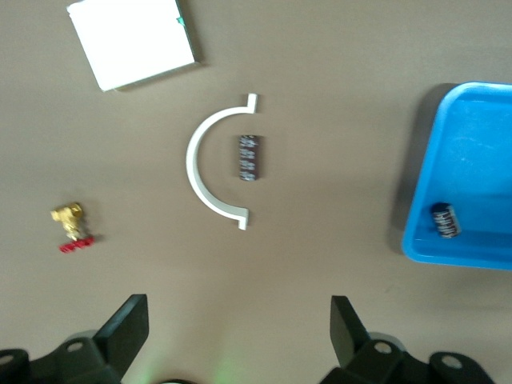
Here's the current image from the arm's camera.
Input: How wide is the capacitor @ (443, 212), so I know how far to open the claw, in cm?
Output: Close to 2.9 centimetres.
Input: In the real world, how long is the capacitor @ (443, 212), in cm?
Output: It's 5.2 centimetres long.
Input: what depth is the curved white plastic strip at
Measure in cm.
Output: 47.3 centimetres or so.
